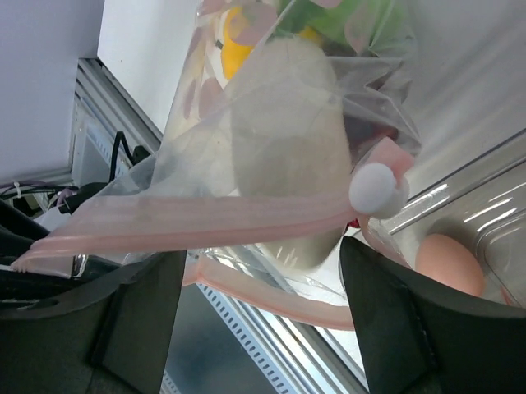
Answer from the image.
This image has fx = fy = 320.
Q: If a curtain were drawn across the photo starting from the left edge, would the pink egg at 448,263 be hidden before the centre is?
A: no
Q: A rangefinder aimed at the pink egg at 448,263 accidentally measured the white slider knob at 374,189 instead. Is the resulting reading for the pink egg at 448,263 too high or too low?
A: too low
Q: When rendering a z-buffer whose values increase with distance from the camera, which has the larger value, the white slider knob at 374,189 or the pink egg at 448,263?
A: the pink egg
